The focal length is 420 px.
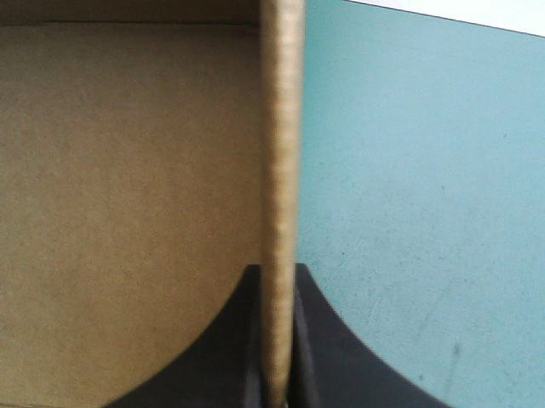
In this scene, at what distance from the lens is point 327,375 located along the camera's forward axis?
0.068m

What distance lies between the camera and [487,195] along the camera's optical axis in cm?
40.5

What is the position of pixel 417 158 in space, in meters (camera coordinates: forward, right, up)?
(0.428, 0.148, 0.026)

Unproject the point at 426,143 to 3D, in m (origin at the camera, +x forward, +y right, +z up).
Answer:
(0.434, 0.159, 0.042)

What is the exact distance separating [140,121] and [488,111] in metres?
0.387

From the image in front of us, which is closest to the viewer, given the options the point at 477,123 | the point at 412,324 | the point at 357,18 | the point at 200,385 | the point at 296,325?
the point at 200,385

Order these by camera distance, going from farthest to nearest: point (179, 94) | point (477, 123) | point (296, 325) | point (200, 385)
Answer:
1. point (477, 123)
2. point (179, 94)
3. point (296, 325)
4. point (200, 385)

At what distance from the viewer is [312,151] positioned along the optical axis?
1.455 feet

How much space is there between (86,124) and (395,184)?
31.1 centimetres

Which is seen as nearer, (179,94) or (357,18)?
(179,94)

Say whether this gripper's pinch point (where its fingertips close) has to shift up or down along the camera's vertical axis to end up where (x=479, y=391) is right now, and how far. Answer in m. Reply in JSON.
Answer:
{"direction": "down", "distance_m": 0.133}

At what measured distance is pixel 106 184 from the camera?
0.618 ft

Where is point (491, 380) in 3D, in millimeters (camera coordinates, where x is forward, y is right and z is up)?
(339, 176, -157)

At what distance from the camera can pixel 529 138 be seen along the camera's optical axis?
1.394 feet

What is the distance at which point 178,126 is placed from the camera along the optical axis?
0.181m

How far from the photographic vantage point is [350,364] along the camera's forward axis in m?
0.072

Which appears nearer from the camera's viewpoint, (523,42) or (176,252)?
(176,252)

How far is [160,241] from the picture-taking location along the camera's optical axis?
0.189m

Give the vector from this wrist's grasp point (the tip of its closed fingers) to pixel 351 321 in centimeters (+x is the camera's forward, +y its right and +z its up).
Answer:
(24.6, 6.8, -8.8)

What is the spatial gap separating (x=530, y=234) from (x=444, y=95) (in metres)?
0.165

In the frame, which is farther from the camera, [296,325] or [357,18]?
[357,18]

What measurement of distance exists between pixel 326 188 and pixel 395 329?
0.144 meters

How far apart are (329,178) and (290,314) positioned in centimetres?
34.8

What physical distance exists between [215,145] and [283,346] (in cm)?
11.2

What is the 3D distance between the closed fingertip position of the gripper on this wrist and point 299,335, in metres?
0.039

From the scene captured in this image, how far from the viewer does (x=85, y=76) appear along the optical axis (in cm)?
18.4

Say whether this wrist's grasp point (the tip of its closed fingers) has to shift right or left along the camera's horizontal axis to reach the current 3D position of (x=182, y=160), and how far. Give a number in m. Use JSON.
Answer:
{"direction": "left", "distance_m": 0.040}
